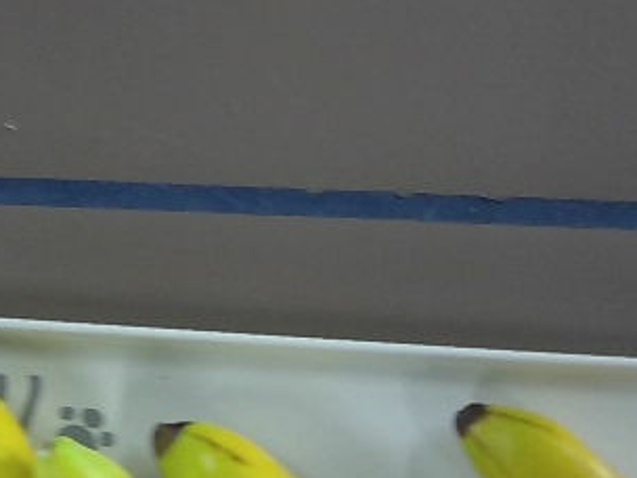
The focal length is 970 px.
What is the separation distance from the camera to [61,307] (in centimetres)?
33.3

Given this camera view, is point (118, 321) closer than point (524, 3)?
Yes

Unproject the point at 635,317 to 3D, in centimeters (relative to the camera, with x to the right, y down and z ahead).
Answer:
(10.9, 2.7, 35.7)

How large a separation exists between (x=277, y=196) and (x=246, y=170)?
14 millimetres

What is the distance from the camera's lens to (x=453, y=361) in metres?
0.341

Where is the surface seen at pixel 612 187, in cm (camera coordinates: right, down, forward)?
(10.2, -1.9, 35.9)

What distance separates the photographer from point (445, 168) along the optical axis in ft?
1.154

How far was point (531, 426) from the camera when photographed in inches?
12.88

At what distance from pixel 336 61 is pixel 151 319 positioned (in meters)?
0.112

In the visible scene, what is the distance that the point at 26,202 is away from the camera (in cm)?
33.3

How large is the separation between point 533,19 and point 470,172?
60 millimetres

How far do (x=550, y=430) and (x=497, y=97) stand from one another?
115mm

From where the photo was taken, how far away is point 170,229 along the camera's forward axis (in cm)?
33.9

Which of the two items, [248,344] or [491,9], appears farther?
[491,9]

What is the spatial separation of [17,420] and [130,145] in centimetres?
10.2

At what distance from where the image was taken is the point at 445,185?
35.1 cm

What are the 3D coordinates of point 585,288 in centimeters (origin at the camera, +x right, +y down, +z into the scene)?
(9.2, 1.7, 35.6)

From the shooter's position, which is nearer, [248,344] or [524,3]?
[248,344]

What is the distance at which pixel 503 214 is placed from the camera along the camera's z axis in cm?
35.4

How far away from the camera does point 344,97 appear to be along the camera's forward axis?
1.143 feet
